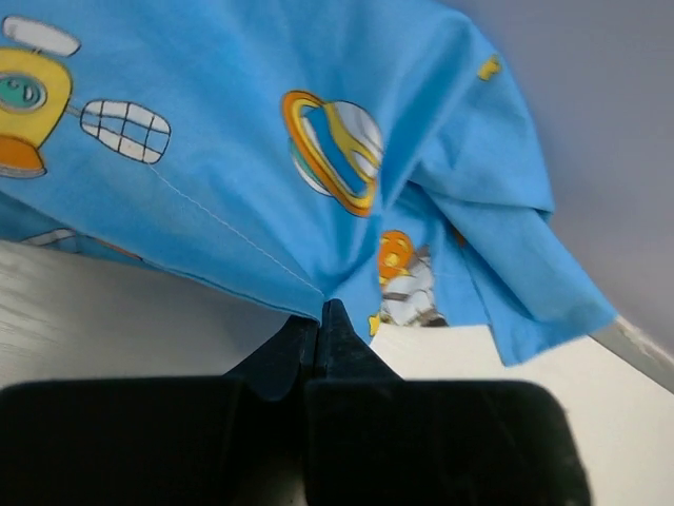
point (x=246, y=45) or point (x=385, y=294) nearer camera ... point (x=246, y=45)
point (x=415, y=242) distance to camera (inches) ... 8.5
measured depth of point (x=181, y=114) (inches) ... 5.5
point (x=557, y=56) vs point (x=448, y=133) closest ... point (x=557, y=56)
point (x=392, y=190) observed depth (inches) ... 7.0
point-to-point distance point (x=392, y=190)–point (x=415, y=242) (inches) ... 1.8
